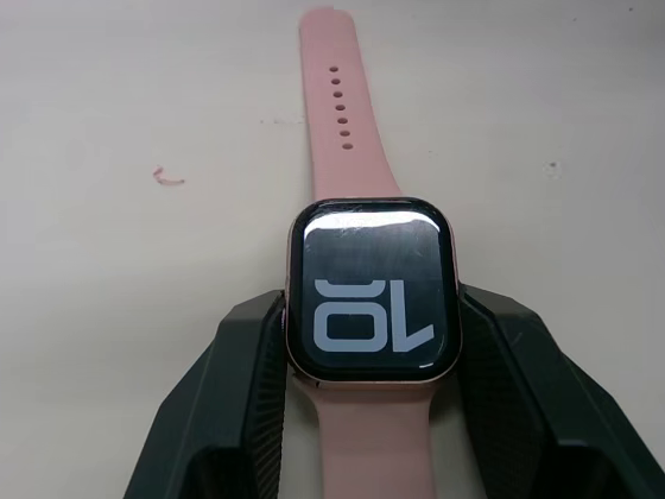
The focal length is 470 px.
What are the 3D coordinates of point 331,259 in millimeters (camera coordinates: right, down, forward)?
(0, 2, 93)

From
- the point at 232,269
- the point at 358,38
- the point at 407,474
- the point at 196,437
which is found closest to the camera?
the point at 196,437

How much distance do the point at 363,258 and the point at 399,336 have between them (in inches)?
0.69

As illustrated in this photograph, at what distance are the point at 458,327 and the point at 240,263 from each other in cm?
5.3

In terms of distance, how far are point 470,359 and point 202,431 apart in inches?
1.89

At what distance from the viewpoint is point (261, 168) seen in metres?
0.128

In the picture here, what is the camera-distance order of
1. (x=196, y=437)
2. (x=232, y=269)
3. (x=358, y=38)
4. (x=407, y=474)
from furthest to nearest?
(x=358, y=38), (x=232, y=269), (x=407, y=474), (x=196, y=437)

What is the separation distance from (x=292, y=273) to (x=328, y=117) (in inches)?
2.18

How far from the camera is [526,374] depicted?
64mm

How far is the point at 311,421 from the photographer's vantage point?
0.310ft

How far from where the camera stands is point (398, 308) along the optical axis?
8.6cm

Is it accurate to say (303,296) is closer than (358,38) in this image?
Yes

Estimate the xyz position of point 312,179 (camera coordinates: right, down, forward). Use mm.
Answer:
(-5, -17, 119)

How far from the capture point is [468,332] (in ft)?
0.278

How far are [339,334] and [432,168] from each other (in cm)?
6.7

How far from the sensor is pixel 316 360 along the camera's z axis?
3.22 inches

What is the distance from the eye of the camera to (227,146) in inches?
5.29

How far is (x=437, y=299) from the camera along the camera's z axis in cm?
8.7

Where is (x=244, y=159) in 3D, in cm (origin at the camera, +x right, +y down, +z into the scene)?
(-2.5, -2.5, 13.0)

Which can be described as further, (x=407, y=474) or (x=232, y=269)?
(x=232, y=269)

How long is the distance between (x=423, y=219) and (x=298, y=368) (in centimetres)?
4.0

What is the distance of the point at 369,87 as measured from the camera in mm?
153

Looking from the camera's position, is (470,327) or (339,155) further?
(339,155)
